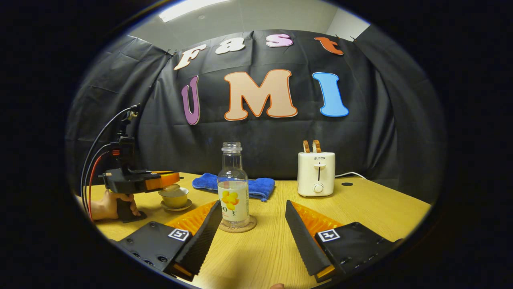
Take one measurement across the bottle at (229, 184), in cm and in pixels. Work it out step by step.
Real size: about 6.4 cm
Edges: (218, 185), (248, 184)
Size in the image = sqrt((248 - 218)^2 + (185 - 184)^2) = 30 px
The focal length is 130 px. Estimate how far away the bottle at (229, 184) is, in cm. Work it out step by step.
Depth = focal length * real size / size in the image = 130 * 6.4 / 30 = 27.7 cm
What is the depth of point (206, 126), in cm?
75.5
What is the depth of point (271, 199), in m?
0.445
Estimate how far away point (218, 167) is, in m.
0.762
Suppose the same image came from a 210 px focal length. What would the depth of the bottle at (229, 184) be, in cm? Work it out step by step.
Depth = focal length * real size / size in the image = 210 * 6.4 / 30 = 44.8 cm
